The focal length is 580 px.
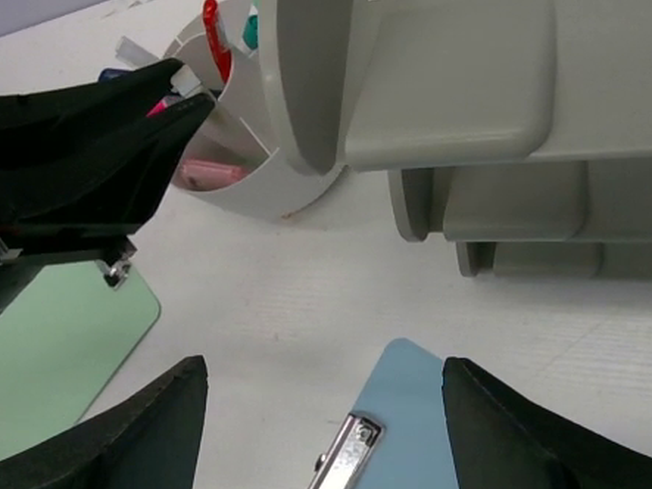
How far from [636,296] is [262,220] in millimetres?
284

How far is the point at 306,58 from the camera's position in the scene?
7.61 inches

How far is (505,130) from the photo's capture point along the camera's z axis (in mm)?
168

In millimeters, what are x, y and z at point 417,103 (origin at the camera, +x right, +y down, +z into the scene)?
(29, -44, 184)

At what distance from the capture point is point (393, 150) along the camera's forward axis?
183 mm

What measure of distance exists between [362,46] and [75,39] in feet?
1.886

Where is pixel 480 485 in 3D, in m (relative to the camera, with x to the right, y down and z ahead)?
(0.030, 0.047, 0.110)

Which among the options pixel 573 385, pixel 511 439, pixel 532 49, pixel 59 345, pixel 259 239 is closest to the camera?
pixel 511 439

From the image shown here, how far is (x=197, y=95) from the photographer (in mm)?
306

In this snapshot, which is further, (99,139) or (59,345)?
(59,345)

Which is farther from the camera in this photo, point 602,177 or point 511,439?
point 602,177

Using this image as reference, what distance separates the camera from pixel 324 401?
421 mm

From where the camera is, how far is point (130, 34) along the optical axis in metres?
0.629

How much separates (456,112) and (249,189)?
0.235 m

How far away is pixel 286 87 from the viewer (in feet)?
0.607

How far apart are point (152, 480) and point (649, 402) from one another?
0.313 meters

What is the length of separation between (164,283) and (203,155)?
0.149 m

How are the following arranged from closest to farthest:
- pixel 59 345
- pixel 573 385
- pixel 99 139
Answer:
pixel 99 139
pixel 573 385
pixel 59 345

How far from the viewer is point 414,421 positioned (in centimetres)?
38.5

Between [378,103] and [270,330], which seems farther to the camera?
[270,330]

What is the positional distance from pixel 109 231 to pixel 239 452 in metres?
0.229

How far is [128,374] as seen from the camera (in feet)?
1.714

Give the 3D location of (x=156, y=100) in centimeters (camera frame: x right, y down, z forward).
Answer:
(-9.0, -7.6, 31.2)
